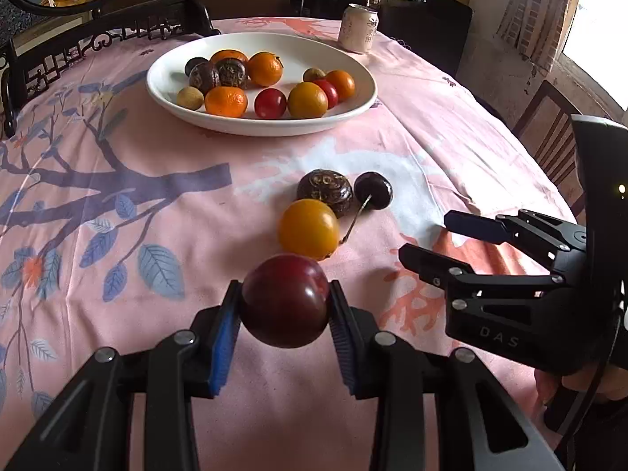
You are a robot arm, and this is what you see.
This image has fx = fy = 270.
Question: Would the smooth yellow-orange round fruit near x=309, y=229 need a longer hook than the round dark red plum to pull it in to the camera?
Answer: Yes.

Question: Judging sizes from this photo as if everything were the same distance away, would you underestimate or overestimate the size of the smooth yellow-orange round fruit near x=309, y=229 relative to the round dark red plum?
Answer: Underestimate.

